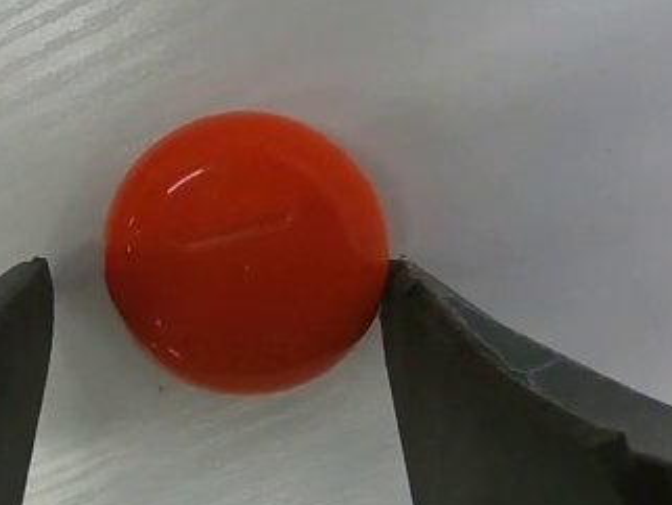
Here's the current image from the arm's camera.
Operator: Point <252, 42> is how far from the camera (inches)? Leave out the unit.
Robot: 6
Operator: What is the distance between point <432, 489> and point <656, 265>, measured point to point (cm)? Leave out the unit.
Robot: 7
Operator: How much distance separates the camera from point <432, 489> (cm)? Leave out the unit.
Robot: 12
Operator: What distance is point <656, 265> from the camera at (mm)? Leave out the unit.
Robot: 162
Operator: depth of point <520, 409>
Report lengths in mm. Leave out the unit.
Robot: 88
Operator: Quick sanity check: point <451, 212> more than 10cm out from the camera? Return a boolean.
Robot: True
